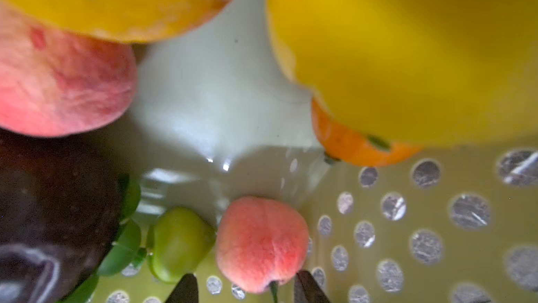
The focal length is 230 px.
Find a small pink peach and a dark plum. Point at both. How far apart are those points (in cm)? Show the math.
Small pink peach: pixel (261, 241), depth ≈ 9.7 cm
Dark plum: pixel (5, 216), depth ≈ 5.9 cm
Gap across the image ≈ 7.0 cm
Depth gap = 9.7 − 5.9 = 3.8 cm
Distance = √(gap across the image² + depth gap²) = √(7.0² + 3.8²) = 8.0 cm
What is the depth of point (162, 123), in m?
0.097
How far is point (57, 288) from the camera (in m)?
0.070
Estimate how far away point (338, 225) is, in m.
0.098
